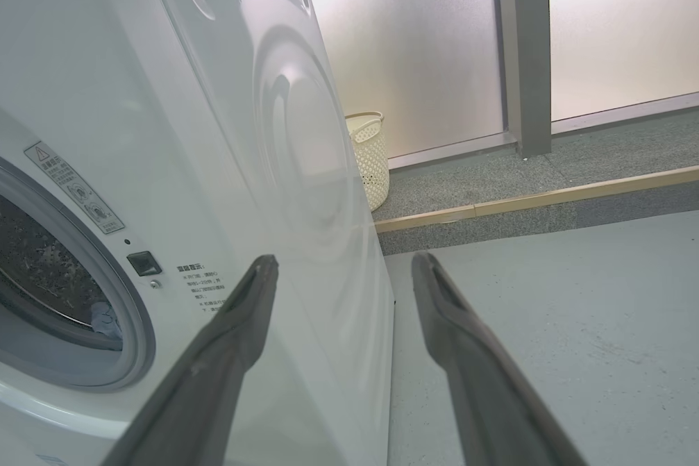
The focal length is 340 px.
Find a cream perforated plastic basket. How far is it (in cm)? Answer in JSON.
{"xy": [363, 123], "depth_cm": 94.6}
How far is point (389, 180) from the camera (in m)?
1.022
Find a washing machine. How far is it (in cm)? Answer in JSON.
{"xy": [128, 159], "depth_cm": 21.4}
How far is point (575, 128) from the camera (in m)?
1.021
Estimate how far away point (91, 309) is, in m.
0.486
